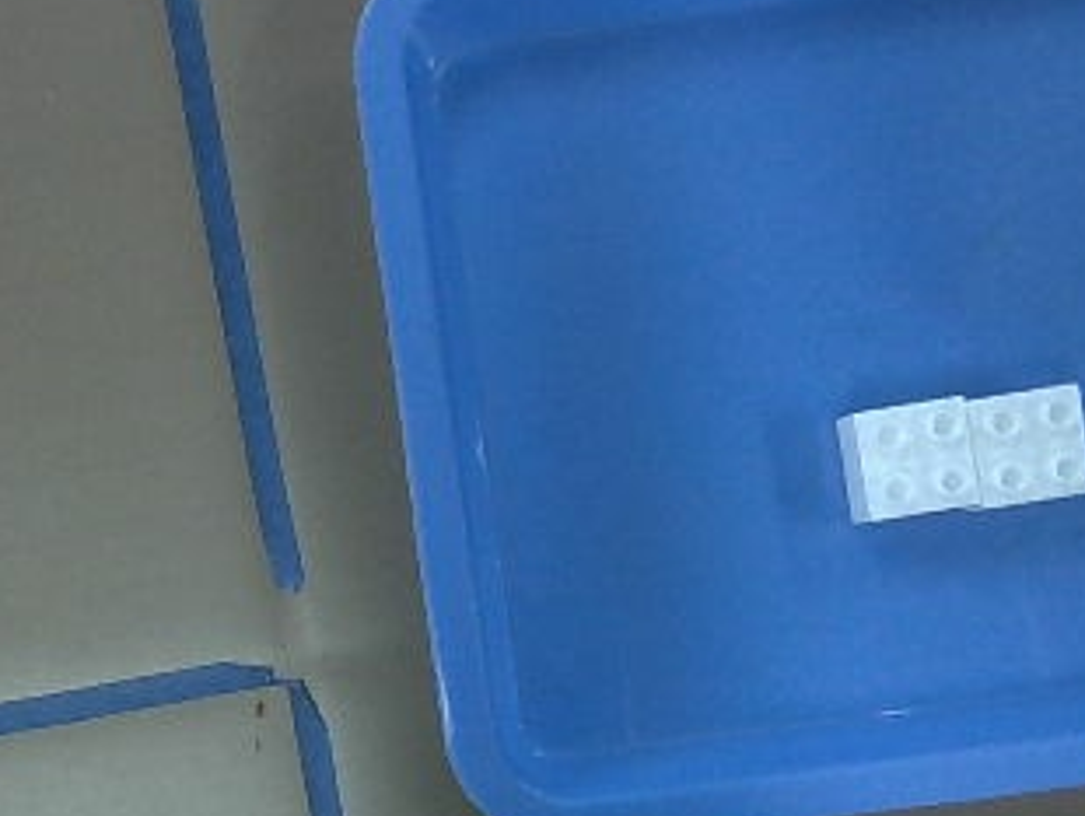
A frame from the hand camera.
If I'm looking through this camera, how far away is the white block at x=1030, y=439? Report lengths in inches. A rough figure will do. I'd say 18 inches.
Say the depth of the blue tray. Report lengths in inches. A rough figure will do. Its depth is about 19 inches.
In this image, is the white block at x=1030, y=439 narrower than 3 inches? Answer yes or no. yes
